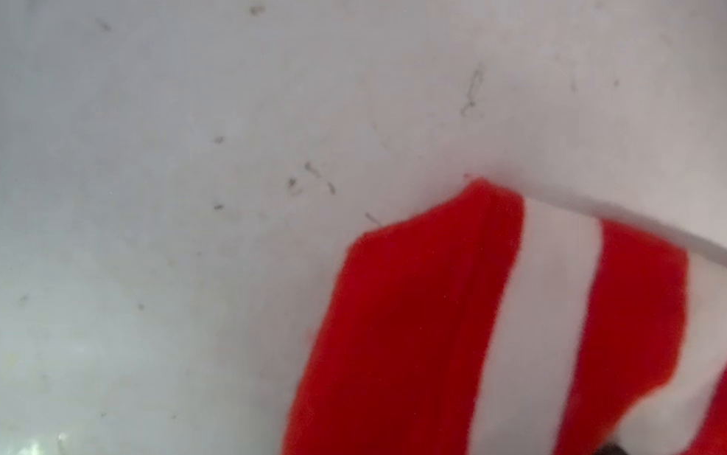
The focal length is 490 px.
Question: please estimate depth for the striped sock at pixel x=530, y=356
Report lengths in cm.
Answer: Roughly 7.8 centimeters.

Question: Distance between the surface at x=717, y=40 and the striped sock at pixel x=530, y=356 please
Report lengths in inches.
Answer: Roughly 2.1 inches in a straight line.

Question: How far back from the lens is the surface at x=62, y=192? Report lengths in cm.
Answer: I'd say 9.3 centimeters.

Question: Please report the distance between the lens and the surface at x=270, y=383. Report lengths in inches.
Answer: Its depth is about 3.9 inches.

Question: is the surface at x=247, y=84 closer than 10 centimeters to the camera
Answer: Yep

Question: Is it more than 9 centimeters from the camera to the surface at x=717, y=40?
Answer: Nope

